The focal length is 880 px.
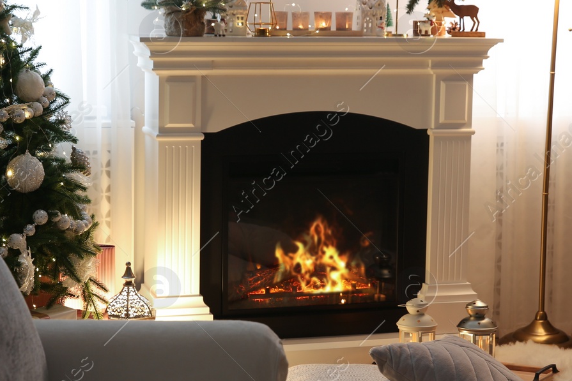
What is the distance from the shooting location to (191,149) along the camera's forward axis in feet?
9.51

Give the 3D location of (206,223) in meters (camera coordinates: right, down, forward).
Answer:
(-0.27, 0.11, 2.97)

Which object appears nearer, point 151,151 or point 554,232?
point 151,151

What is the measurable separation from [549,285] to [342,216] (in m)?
1.03

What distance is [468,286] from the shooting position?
10.6 ft

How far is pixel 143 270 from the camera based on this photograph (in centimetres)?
324

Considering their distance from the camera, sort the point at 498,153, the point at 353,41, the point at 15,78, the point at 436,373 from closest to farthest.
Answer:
the point at 436,373 < the point at 15,78 < the point at 353,41 < the point at 498,153

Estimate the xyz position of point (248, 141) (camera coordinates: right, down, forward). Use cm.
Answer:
(-13, -17, 298)

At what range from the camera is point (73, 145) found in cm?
306

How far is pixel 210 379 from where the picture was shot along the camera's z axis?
157 centimetres

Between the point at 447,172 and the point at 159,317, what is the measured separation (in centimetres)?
113

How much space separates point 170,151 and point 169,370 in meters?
1.39

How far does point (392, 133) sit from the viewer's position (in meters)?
3.11

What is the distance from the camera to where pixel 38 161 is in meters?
2.46

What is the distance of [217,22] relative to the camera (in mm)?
2880

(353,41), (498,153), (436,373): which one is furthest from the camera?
(498,153)

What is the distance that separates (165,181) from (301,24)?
704 millimetres

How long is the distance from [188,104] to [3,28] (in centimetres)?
66

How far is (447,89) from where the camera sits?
3078mm

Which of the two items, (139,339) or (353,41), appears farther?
(353,41)

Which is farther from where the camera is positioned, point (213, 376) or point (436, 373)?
point (436, 373)

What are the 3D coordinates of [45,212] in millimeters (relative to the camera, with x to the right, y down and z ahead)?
(-683, 63, 2507)

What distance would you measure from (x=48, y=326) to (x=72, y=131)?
5.00 ft
